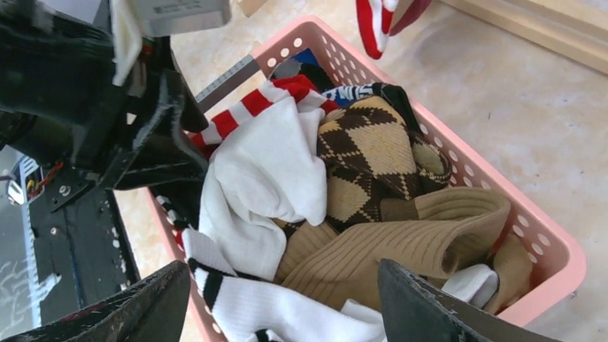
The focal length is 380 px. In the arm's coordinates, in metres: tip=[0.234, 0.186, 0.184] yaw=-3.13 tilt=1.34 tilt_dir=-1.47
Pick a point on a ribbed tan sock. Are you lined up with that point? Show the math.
Ribbed tan sock: at (397, 248)
Going straight down, the gripper lands at: (346, 321)
Offset right in the picture: about 0.039 m
Offset up in the picture: about 0.035 m
Picture right, in the arm's axes = (cos(yaw), sin(yaw)) = (cos(-3.13), sin(-3.13)) = (-1.000, -0.012)
Picture up, in the arm's axes = (-sin(yaw), cos(yaw)) = (0.012, -1.000)
Move = offset right * picture right + offset up * picture up = 0.039 * (-1.000, -0.012) + 0.035 * (0.012, -1.000) = (-0.039, -0.035) m
Target = tip + move = (0.234, 0.186) + (-0.039, -0.035) = (0.195, 0.151) m
Length of the move = sqrt((-0.039)^2 + (-0.035)^2) = 0.052 m
Lined up (within 0.02 m)? 0.052 >= 0.02, so no
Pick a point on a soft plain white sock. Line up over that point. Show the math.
Soft plain white sock: at (268, 176)
Going straight down, the gripper lands at: (346, 321)
Offset right in the picture: about -0.043 m
Offset up in the picture: about 0.098 m
Picture right, in the arm's axes = (cos(yaw), sin(yaw)) = (cos(-3.13), sin(-3.13)) = (-1.000, -0.012)
Picture up, in the arm's axes = (-sin(yaw), cos(yaw)) = (0.012, -1.000)
Move = offset right * picture right + offset up * picture up = -0.043 * (-1.000, -0.012) + 0.098 * (0.012, -1.000) = (0.044, -0.097) m
Target = tip + move = (0.234, 0.186) + (0.044, -0.097) = (0.278, 0.089) m
Length of the move = sqrt(0.044^2 + (-0.097)^2) = 0.107 m
Lined up before the move (within 0.02 m)? 0.107 >= 0.02, so no
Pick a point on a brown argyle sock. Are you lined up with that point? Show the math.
Brown argyle sock: at (371, 150)
Going straight down, the gripper lands at: (346, 321)
Offset right in the picture: about 0.030 m
Offset up in the picture: about 0.102 m
Picture right, in the arm's axes = (cos(yaw), sin(yaw)) = (cos(-3.13), sin(-3.13)) = (-1.000, -0.012)
Picture up, in the arm's axes = (-sin(yaw), cos(yaw)) = (0.012, -1.000)
Move = offset right * picture right + offset up * picture up = 0.030 * (-1.000, -0.012) + 0.102 * (0.012, -1.000) = (-0.029, -0.102) m
Target = tip + move = (0.234, 0.186) + (-0.029, -0.102) = (0.205, 0.084) m
Length of the move = sqrt((-0.029)^2 + (-0.102)^2) = 0.106 m
Lined up (within 0.02 m)? 0.106 >= 0.02, so no
